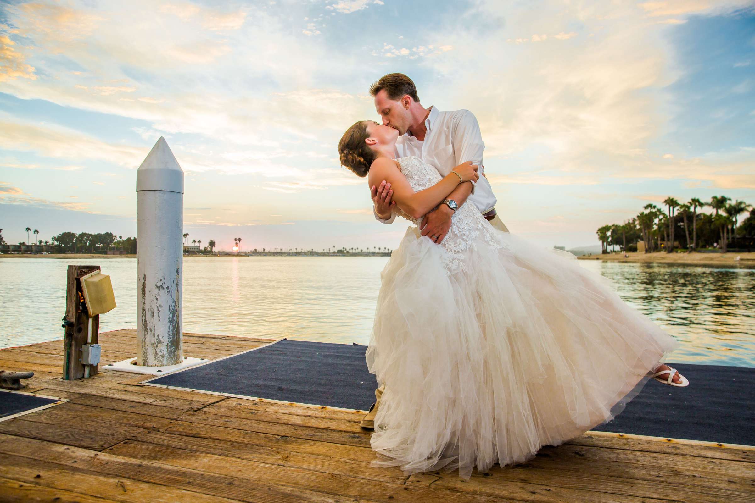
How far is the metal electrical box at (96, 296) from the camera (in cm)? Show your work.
Opposite edges: (93, 271), (103, 313)
True size: about 34.4 cm
Apparent size = sqrt((103 - 93)^2 + (313 - 271)^2) = 43 px
Focal length: about 410 px
Distance from the camera = focal length * true size / apparent size = 410 * 34.4 / 43 = 328.0 cm
